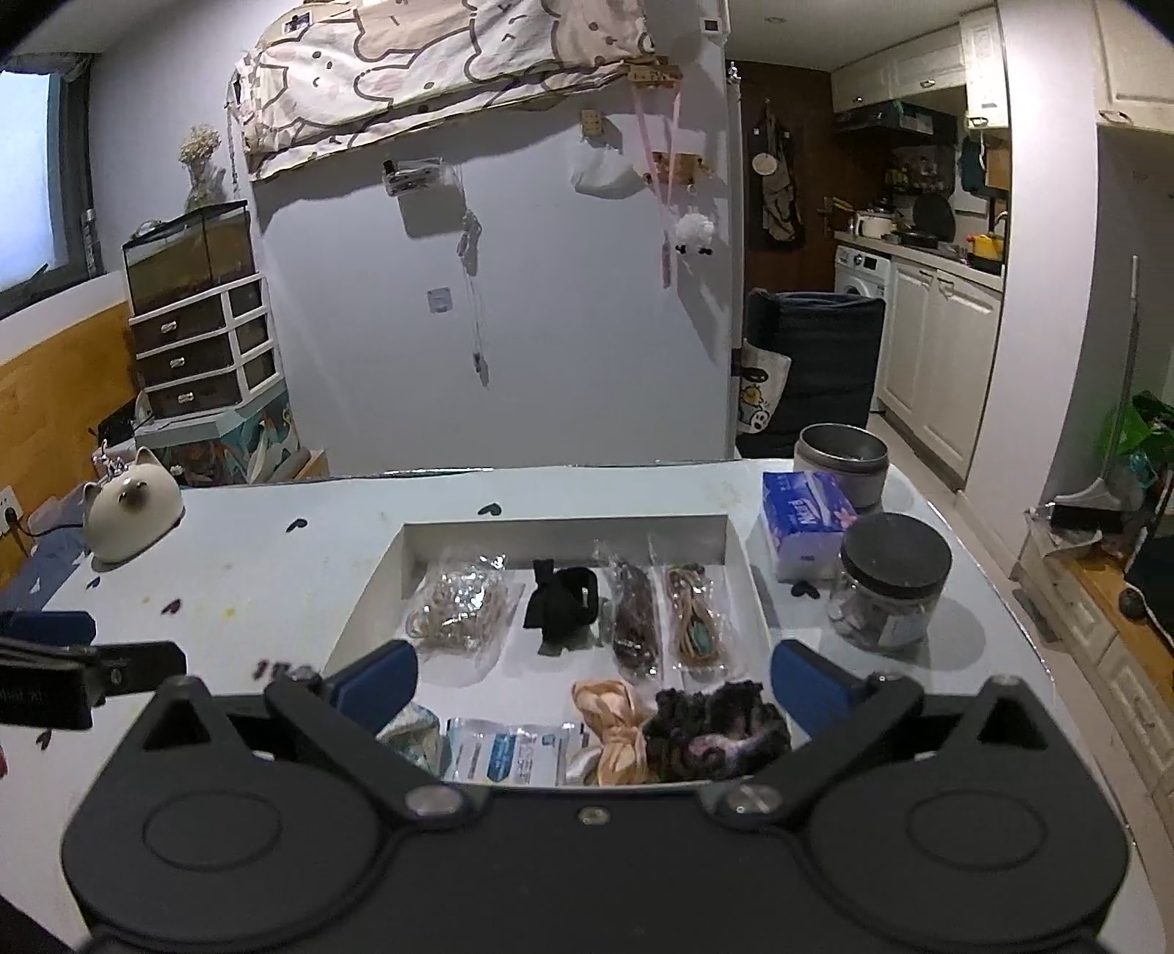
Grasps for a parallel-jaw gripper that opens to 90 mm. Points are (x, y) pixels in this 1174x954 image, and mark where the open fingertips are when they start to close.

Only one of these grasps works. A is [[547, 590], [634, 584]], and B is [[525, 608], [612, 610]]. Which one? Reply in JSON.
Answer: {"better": "B", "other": "finger_hits_object"}

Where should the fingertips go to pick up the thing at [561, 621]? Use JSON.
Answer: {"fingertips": [[518, 606], [619, 608]]}

